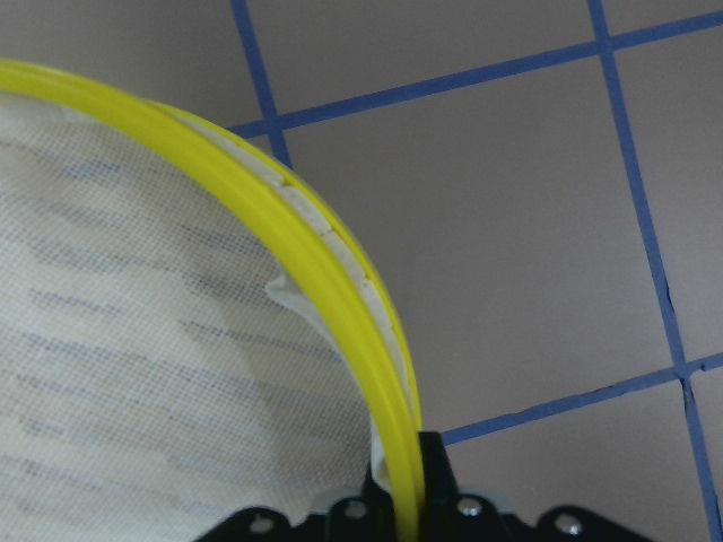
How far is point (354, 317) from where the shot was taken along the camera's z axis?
11.9cm

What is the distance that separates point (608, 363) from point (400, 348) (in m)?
0.280

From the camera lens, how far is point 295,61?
0.344 meters

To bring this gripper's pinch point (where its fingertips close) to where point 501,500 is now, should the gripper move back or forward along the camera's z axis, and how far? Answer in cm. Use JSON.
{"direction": "back", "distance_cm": 4.3}

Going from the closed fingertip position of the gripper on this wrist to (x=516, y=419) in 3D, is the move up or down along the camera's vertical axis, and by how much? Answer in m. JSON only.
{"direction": "down", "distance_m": 0.047}

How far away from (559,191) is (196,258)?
0.280 meters

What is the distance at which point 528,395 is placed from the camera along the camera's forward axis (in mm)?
368

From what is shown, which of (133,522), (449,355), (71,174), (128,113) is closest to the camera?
(128,113)

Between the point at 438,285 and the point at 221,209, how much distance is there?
228mm

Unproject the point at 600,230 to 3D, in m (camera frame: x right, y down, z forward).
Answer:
(0.163, -0.026, 0.366)

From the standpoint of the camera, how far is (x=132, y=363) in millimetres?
164

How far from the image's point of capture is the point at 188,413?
6.49 inches

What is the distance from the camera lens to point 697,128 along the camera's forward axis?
36.7 cm

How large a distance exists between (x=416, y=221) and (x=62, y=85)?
259mm

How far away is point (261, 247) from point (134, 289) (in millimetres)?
43

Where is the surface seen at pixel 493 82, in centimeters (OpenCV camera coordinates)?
(8.5, -12.5, 35.4)

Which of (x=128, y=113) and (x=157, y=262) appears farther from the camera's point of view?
(x=157, y=262)

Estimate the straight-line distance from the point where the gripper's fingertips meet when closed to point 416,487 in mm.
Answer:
36

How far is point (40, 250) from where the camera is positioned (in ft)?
0.526

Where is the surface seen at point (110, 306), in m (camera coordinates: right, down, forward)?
(-0.080, 0.012, 0.162)

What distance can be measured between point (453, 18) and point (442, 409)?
10.50 inches

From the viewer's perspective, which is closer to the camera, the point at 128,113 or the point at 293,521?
the point at 128,113

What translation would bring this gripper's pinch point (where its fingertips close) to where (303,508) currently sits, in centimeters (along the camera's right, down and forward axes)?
(-3.1, 1.6, 0.6)

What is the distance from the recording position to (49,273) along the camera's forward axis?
162 mm

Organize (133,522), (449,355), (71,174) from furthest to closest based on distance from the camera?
(449,355), (133,522), (71,174)

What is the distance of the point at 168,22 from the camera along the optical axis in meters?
0.337
